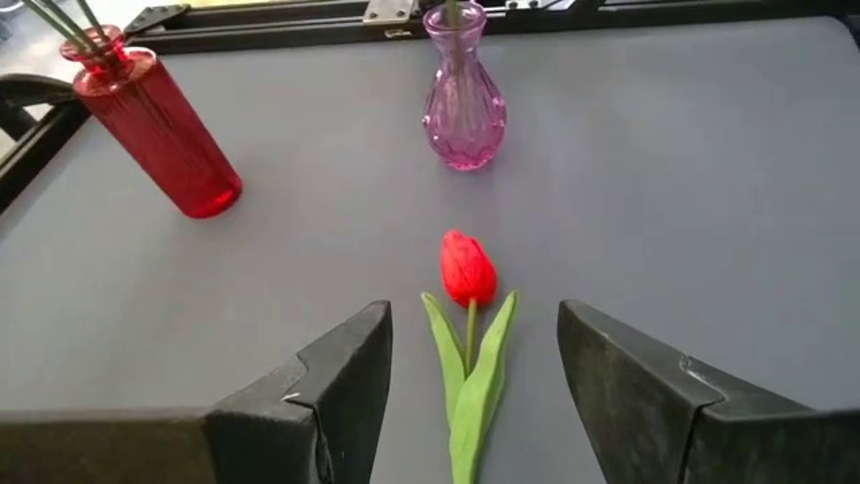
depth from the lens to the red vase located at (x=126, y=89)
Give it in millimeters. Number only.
255
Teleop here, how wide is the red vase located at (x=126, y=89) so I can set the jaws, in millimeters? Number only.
51
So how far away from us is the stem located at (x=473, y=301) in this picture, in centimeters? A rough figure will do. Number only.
25
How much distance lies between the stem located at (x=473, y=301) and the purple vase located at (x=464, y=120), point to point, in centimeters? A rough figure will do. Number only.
12
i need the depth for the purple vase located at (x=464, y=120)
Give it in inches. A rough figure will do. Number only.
12
